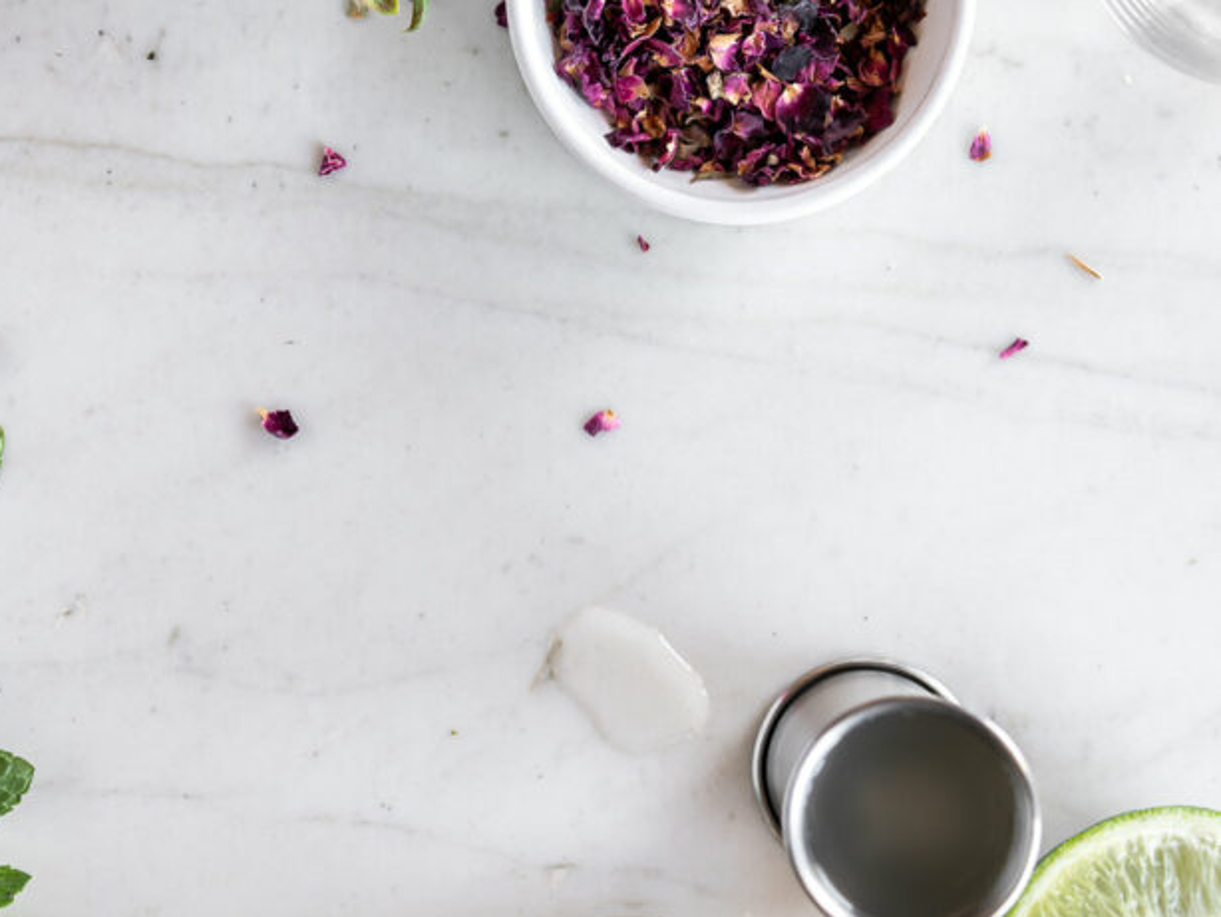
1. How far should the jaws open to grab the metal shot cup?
Approximately 1.8 inches.
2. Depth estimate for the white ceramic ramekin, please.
Roughly 18.0 inches.
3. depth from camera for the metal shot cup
Depth: 17.9 inches.
